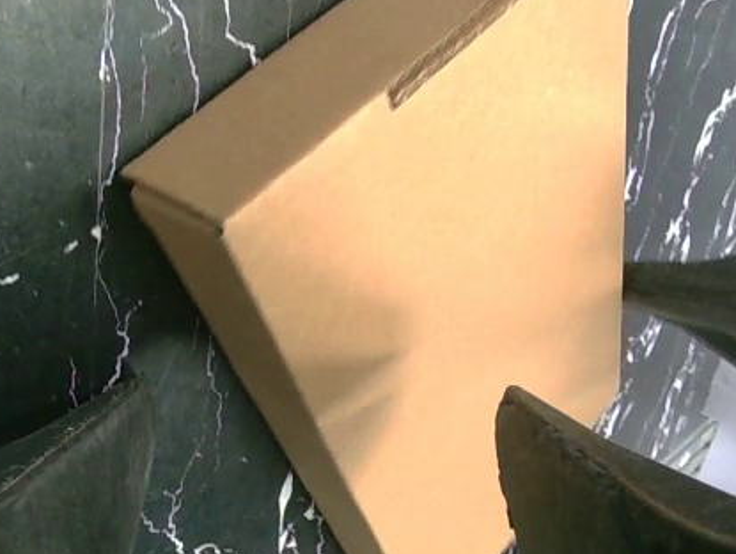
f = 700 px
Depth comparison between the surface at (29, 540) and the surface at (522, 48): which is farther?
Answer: The surface at (522, 48)
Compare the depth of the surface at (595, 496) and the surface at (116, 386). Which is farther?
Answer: The surface at (116, 386)
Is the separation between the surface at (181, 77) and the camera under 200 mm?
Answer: Yes
